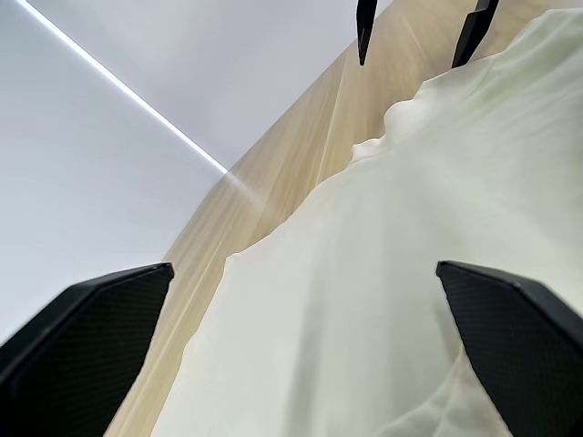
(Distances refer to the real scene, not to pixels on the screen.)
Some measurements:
> need distance point column 119, row 384 to point column 352, row 199
No need to be exact.
23 centimeters.
> need distance point column 140, row 96 to point column 310, row 188
No need to be exact.
97 centimeters.
> need distance point column 331, row 363 to point column 411, row 318
No need to be exact.
6 centimeters.
> What's the z-distance of point column 331, row 363 from the camera? No need to be exact.
17 centimeters.
> Estimate how far from the lens point column 140, row 96 is. No need to be exact.
101 centimeters.
